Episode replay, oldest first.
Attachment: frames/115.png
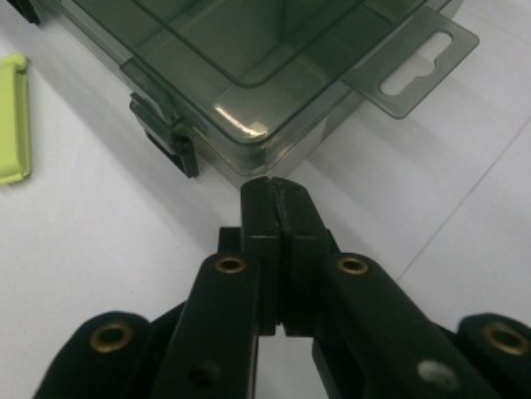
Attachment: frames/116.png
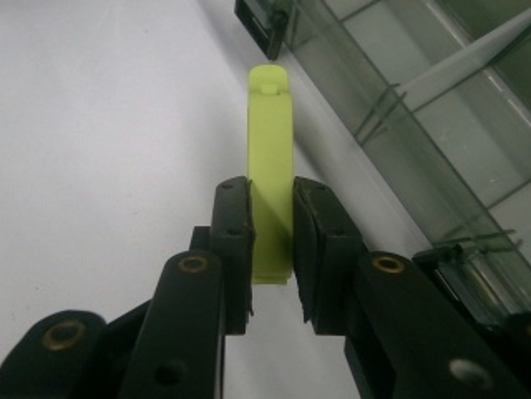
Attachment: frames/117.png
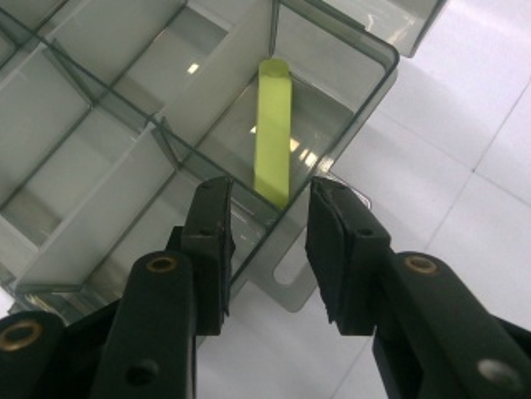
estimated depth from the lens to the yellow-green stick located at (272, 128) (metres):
0.139
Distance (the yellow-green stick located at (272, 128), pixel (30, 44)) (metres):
0.118
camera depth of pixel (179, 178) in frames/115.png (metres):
0.141
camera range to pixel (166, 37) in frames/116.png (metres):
0.153
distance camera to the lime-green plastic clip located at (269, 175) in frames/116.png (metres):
0.102
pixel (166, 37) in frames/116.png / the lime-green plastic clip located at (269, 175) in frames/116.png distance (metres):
0.093
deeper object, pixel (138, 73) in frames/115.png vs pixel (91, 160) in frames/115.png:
pixel (91, 160) in frames/115.png
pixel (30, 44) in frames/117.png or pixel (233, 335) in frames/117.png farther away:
pixel (30, 44) in frames/117.png
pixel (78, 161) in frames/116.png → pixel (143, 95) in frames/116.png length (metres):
0.038
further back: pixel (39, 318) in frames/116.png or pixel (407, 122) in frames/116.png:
pixel (39, 318) in frames/116.png
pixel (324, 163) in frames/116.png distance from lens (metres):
0.143
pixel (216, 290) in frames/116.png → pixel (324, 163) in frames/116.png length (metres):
0.091
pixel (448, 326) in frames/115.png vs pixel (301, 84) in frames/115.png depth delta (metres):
0.022
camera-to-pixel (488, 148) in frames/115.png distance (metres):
0.143
